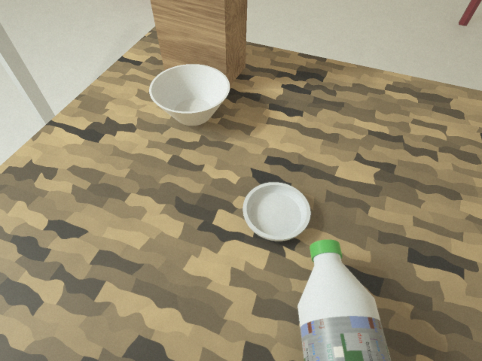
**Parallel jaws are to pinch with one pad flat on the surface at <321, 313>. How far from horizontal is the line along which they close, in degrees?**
About 50 deg.

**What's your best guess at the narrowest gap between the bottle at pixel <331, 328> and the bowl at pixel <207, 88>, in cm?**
About 22 centimetres.

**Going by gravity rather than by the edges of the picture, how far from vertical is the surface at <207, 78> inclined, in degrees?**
About 30 deg.

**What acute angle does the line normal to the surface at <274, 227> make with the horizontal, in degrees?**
About 90 deg.

